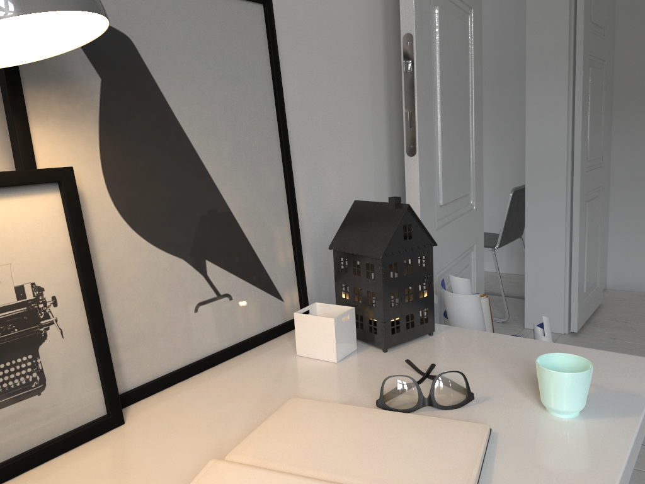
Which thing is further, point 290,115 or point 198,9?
point 290,115

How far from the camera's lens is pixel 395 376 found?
715mm

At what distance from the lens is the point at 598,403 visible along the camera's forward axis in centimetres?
71

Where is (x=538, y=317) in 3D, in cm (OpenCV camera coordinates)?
(122, 44, 316)

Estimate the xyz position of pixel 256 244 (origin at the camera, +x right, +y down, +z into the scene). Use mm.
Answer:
(-116, 8, 987)

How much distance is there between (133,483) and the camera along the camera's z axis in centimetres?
59

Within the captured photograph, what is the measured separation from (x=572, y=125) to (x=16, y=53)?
286 cm

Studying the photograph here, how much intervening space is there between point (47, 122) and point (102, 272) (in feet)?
0.67

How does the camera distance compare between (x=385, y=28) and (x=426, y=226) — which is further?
(x=385, y=28)

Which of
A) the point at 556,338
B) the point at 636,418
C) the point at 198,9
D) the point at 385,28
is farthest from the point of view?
the point at 556,338

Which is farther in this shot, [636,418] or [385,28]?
[385,28]

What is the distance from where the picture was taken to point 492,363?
2.78 feet

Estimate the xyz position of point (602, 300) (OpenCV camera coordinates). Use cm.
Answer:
(178, 38, 355)

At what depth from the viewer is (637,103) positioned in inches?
145

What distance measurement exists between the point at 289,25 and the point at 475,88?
80cm

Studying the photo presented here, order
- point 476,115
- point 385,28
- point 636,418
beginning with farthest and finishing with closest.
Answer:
point 476,115
point 385,28
point 636,418

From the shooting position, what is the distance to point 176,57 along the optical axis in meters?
0.85

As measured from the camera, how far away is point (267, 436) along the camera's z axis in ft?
2.11

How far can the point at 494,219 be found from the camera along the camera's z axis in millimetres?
4485

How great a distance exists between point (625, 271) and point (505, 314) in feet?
3.49

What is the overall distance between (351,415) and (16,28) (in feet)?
1.87

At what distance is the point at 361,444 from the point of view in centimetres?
61

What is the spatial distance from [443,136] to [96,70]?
3.03 feet
